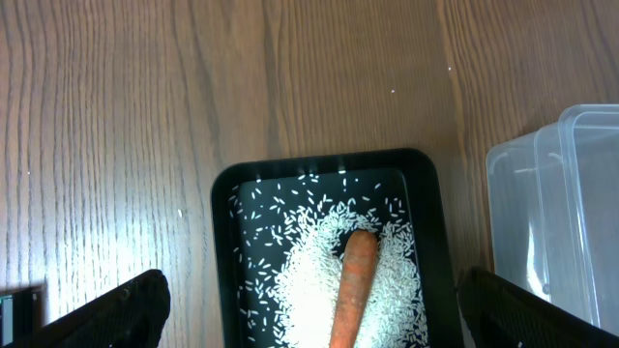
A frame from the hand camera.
Do you know how far the fingertips are from the carrot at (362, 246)?
Answer: 7.0 in
